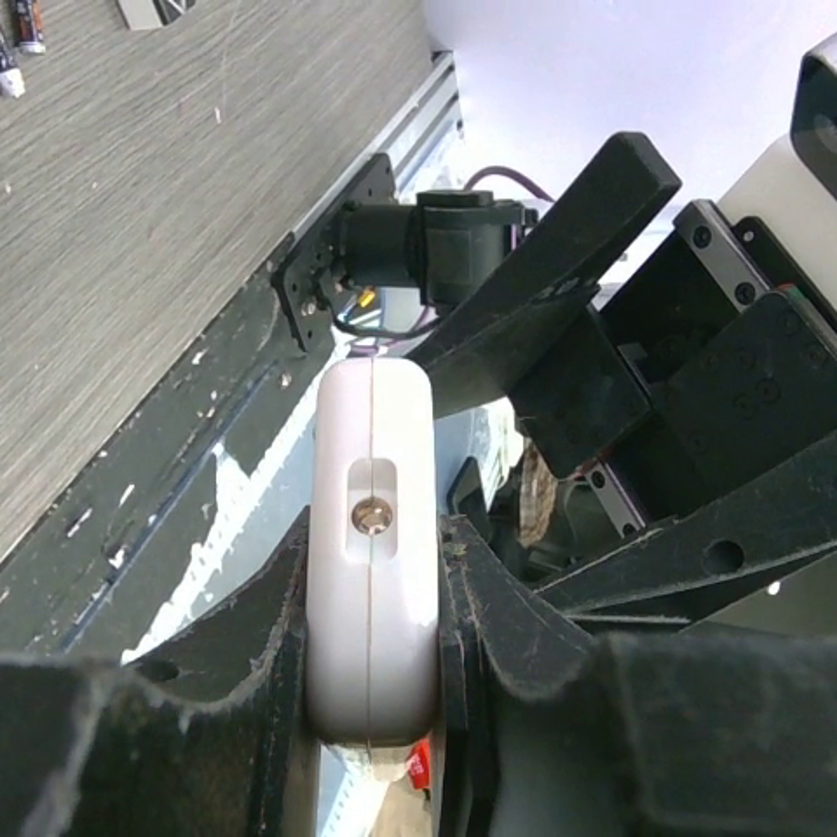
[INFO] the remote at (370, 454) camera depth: 9.9 cm
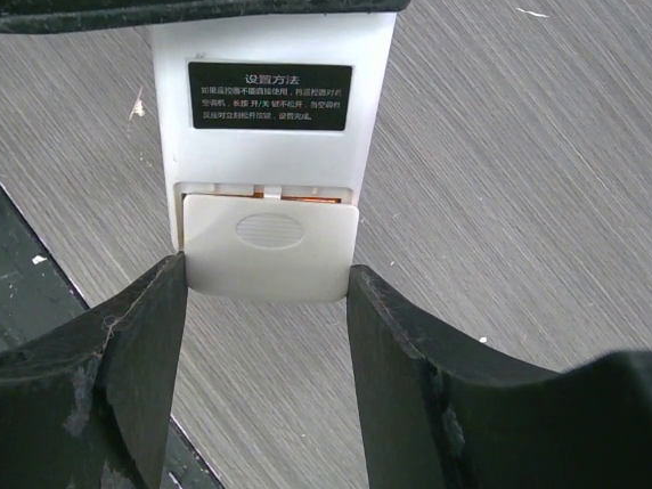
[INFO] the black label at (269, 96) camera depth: 11.2 cm
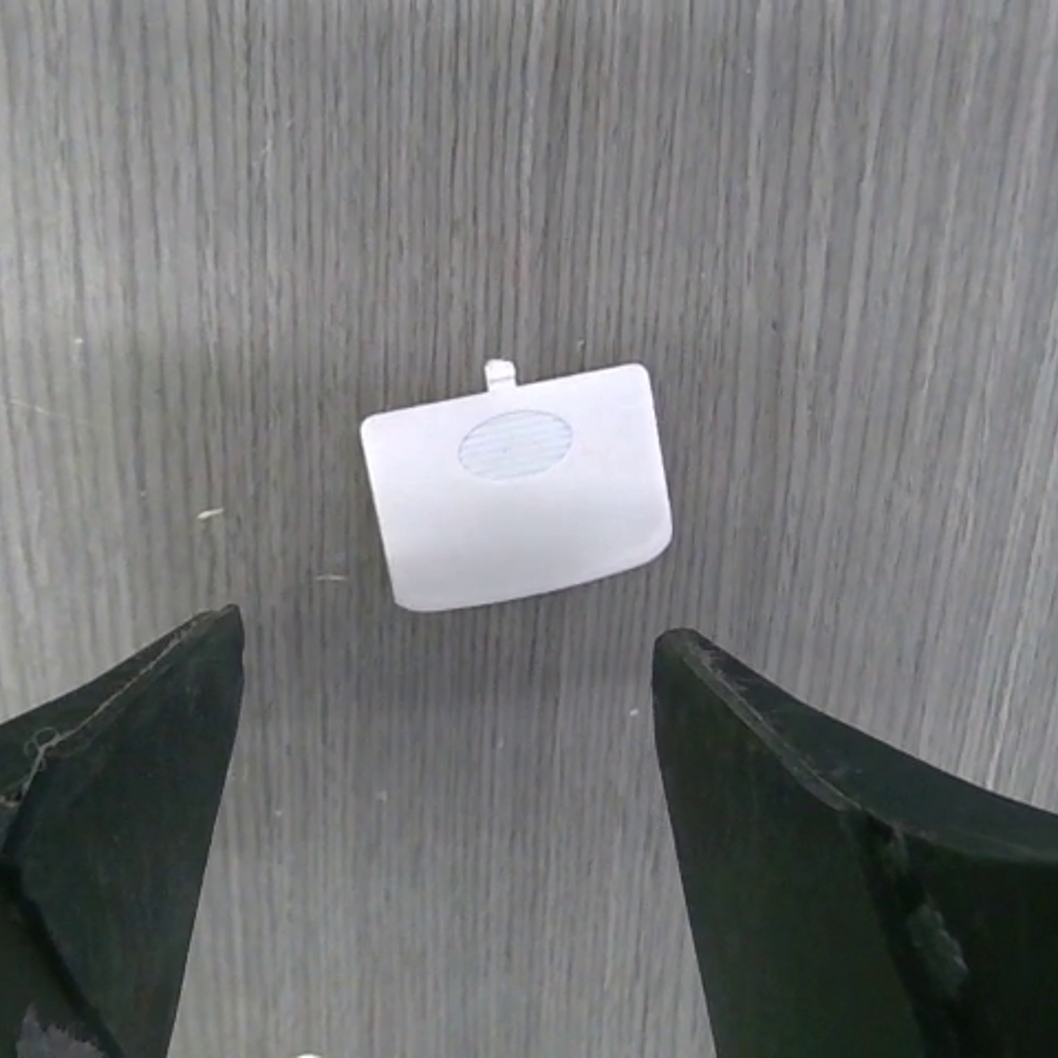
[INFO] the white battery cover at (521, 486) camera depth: 16.1 cm
